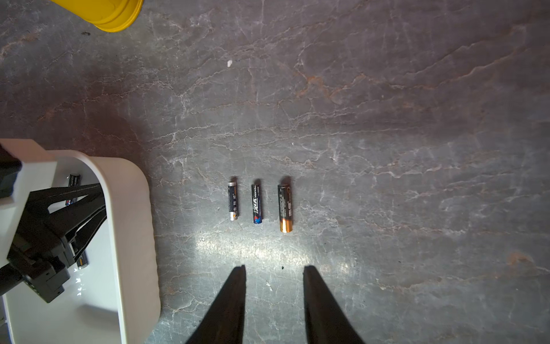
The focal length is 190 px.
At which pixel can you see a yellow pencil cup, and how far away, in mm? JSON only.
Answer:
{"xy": [104, 12], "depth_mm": 214}

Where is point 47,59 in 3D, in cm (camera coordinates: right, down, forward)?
(-30.9, -14.0, 26.4)

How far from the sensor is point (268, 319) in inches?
9.40

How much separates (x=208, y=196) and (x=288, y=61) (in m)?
0.173

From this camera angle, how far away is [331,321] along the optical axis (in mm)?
62

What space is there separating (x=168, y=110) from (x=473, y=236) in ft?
1.173

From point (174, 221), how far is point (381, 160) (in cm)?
25.6

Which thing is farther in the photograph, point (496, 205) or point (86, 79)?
point (86, 79)

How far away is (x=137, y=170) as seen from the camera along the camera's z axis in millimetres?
239

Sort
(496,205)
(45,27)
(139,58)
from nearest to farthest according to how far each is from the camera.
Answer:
(496,205) → (139,58) → (45,27)

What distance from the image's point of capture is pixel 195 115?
9.19 inches

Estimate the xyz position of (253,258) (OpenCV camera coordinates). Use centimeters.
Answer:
(-2.2, 10.3, 23.6)

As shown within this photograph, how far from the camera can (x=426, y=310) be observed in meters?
0.206

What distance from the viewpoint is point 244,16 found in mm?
214

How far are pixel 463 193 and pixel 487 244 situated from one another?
5.3 cm

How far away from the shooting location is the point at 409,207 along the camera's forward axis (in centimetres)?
20.0

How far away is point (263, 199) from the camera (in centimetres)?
22.8
